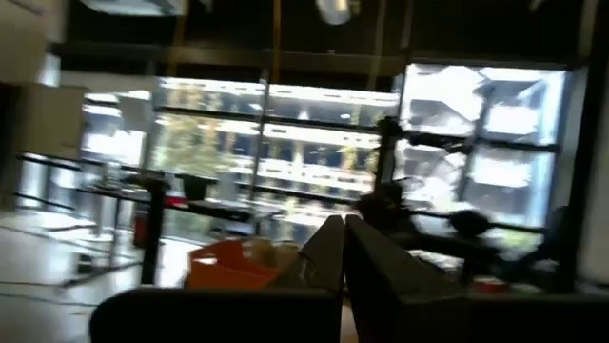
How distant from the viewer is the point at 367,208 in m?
0.644

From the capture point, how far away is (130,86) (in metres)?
4.235

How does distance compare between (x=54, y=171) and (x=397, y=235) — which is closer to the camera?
(x=397, y=235)

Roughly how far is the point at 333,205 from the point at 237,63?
2159 mm

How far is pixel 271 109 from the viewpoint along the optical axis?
3.890 meters

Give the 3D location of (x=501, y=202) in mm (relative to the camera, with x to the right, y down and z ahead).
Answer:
(2119, 301, 3324)

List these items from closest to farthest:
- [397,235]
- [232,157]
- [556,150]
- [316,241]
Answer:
1. [316,241]
2. [397,235]
3. [556,150]
4. [232,157]

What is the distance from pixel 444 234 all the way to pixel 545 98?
123.34 inches

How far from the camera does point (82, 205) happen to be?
4389 millimetres

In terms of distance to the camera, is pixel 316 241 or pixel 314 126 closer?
pixel 316 241

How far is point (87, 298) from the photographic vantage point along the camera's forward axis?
2.729 m

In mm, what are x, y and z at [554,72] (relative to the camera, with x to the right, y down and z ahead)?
(2546, -1048, 3138)

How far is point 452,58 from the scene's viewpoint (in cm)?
330.5

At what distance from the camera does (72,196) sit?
4.420 m

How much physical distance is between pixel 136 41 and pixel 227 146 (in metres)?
1.939

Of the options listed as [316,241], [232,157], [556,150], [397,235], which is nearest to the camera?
[316,241]

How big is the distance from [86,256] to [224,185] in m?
1.778

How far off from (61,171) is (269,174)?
314.7 cm

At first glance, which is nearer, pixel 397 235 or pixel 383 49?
pixel 397 235

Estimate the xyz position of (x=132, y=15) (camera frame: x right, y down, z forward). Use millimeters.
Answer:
(-2373, -2161, 4147)

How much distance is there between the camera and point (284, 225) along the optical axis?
149.55 inches

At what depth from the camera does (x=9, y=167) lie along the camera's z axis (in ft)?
15.213

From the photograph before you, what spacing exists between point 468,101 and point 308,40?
1961mm
